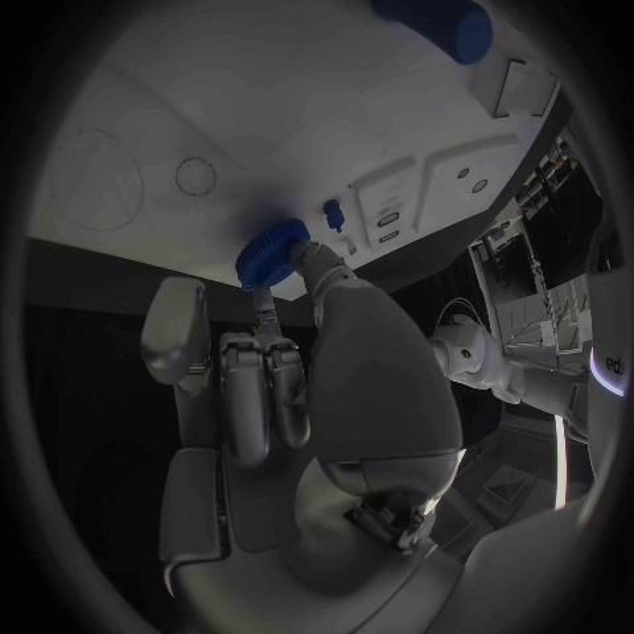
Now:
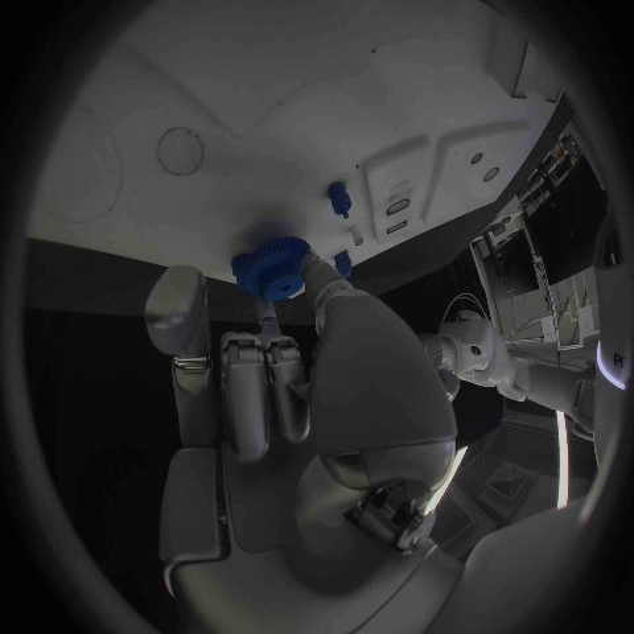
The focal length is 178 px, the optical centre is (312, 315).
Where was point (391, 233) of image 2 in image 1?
[384, 241]
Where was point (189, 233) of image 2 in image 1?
[200, 243]
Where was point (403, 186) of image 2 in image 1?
[393, 201]
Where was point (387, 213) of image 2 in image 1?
[379, 225]
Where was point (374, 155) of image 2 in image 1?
[364, 176]
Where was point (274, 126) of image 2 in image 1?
[276, 156]
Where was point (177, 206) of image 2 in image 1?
[191, 221]
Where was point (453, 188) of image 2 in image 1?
[442, 200]
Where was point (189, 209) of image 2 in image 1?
[201, 223]
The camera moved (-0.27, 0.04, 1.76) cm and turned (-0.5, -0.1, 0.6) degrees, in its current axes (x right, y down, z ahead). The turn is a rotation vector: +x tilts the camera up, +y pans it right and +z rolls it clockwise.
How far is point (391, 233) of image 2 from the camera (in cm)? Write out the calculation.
Match in image 1: (384, 241)
Lens distortion: too large to triangulate
Depth ≈ 18.7 cm
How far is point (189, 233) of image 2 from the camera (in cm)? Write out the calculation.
Match in image 1: (200, 243)
Lens distortion: too large to triangulate
Depth ≈ 9.9 cm
